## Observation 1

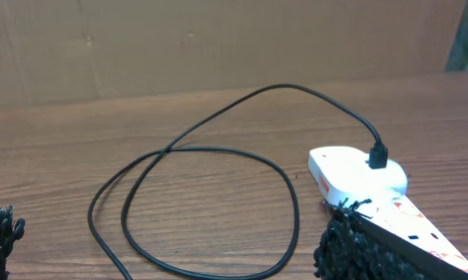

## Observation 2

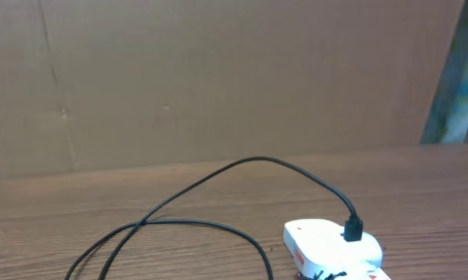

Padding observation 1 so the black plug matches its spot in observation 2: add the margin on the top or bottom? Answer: top
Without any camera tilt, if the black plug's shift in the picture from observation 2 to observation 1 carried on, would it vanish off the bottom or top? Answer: top
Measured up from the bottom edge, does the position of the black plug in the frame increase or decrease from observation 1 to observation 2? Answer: decrease
